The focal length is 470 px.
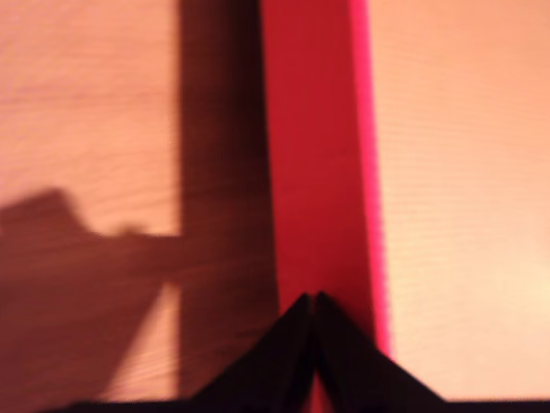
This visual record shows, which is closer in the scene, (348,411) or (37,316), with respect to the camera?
(348,411)

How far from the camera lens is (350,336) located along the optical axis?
0.102m

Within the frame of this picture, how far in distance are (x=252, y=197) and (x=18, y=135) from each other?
10.6 cm

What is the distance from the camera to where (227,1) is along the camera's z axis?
21.4 centimetres

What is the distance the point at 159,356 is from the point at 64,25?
0.116 m

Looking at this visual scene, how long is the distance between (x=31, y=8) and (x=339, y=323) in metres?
0.125

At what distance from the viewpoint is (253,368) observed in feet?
0.295

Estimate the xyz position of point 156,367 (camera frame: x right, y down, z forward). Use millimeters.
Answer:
(-43, 59, 174)

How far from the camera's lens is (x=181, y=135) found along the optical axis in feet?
0.619

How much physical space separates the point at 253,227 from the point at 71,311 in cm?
9.3

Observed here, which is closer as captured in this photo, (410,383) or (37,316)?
(410,383)

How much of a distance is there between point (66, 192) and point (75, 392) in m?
0.061

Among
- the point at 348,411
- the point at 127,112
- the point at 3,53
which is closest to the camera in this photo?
the point at 348,411

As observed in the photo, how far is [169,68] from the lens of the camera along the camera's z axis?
185mm

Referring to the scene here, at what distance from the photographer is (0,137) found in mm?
134

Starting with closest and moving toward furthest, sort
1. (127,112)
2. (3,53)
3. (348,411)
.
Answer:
(348,411) < (3,53) < (127,112)

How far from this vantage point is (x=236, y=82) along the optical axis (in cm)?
21.7

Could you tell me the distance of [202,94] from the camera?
199 mm

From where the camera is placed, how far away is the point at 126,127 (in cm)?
16.8

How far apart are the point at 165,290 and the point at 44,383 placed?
0.051m

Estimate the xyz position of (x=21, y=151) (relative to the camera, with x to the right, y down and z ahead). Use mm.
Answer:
(-72, -16, 139)

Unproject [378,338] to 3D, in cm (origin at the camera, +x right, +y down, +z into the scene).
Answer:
(2.4, 3.1, 10.9)

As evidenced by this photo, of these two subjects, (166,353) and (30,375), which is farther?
(166,353)
